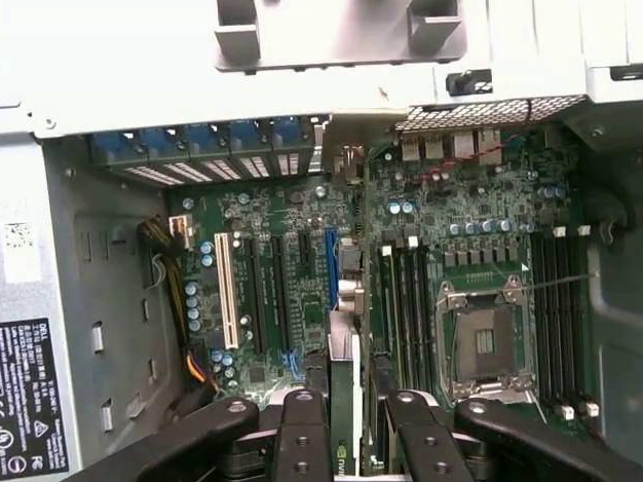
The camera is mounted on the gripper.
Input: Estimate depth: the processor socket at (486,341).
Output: 32.1 centimetres
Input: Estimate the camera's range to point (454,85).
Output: 16.4 centimetres
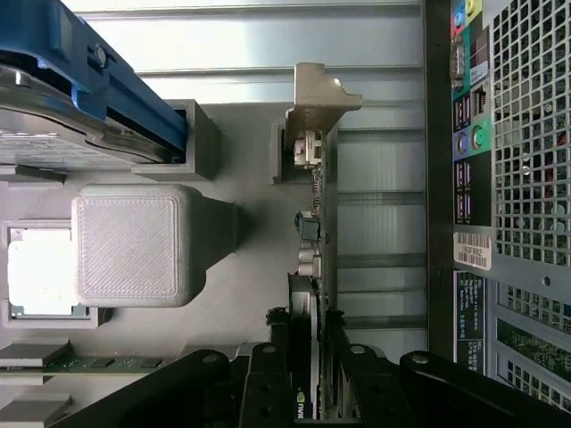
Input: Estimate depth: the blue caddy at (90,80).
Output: 9.1 centimetres
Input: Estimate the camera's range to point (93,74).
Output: 9.2 centimetres
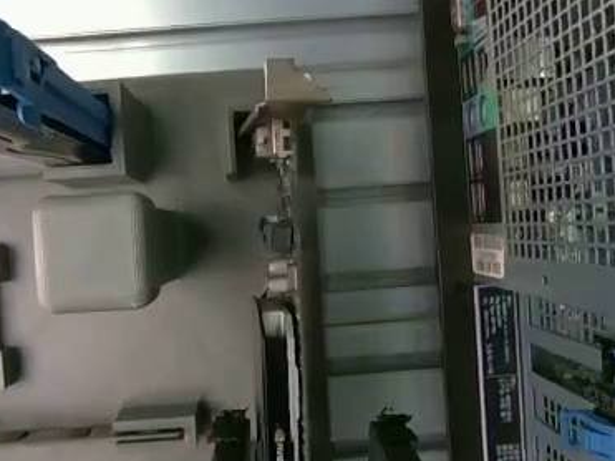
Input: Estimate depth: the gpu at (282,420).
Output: 22.5 centimetres
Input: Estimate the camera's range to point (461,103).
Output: 29.0 centimetres
